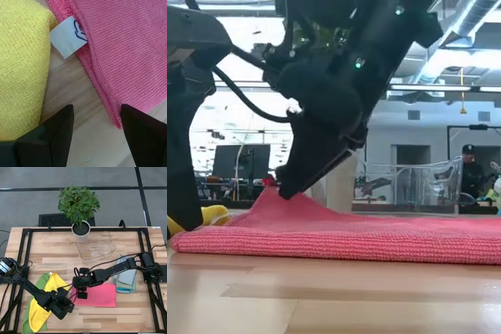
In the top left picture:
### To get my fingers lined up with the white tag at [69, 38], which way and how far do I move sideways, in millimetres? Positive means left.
+18

